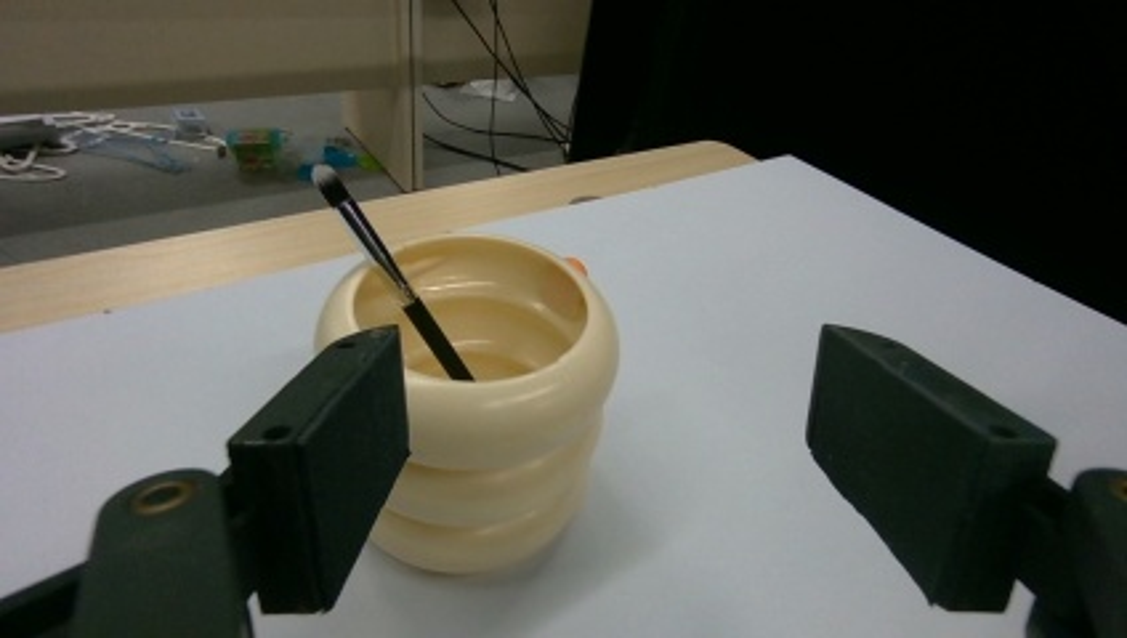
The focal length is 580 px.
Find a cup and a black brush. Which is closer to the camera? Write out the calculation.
Cup: at (490, 485), depth ≈ 17.9 cm
Black brush: at (439, 344), depth ≈ 20.2 cm
Compare the depths: 17.9 < 20.2
Closer: cup
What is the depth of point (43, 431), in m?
0.24
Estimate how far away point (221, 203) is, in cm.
158.6
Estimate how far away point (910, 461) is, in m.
0.08
